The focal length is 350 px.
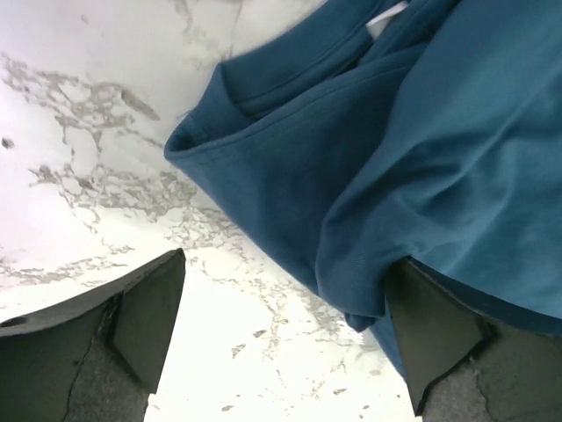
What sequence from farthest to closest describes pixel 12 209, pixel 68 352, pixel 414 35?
pixel 12 209 > pixel 414 35 > pixel 68 352

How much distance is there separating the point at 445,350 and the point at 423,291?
0.02 m

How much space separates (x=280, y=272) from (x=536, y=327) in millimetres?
147

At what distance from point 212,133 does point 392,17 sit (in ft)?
0.29

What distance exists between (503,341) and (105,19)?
0.17 meters

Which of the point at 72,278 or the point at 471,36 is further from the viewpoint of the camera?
the point at 72,278

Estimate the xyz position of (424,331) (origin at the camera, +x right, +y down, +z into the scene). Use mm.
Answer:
(42, 36, 104)

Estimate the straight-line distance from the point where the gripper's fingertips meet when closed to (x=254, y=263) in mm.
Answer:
52

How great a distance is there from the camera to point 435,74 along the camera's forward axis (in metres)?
0.12

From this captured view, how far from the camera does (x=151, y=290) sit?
0.11 meters

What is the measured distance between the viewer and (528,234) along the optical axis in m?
0.17

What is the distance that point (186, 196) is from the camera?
17.3cm

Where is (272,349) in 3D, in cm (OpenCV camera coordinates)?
(-0.9, 9.3, 23.2)

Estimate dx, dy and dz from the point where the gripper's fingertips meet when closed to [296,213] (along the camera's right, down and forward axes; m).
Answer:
(0.006, -0.018, 0.010)

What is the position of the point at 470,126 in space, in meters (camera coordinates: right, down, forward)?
(0.068, -0.032, 0.125)

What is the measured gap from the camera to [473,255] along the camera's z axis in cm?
16.8

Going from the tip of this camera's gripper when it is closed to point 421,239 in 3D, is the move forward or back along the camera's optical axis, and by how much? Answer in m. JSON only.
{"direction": "back", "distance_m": 0.020}

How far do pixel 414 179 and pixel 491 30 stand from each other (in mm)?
54

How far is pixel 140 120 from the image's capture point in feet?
0.51

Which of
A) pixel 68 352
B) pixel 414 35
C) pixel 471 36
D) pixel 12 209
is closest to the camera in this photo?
pixel 68 352

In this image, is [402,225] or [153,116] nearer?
[402,225]

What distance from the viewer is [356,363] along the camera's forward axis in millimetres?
248

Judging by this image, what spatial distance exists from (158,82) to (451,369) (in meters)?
0.15

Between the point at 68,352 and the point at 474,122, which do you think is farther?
the point at 474,122

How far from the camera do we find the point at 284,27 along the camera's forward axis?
0.469 feet

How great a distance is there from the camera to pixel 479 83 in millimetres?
116

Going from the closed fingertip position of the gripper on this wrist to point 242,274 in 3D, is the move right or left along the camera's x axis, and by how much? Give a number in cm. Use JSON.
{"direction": "left", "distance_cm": 2.3}
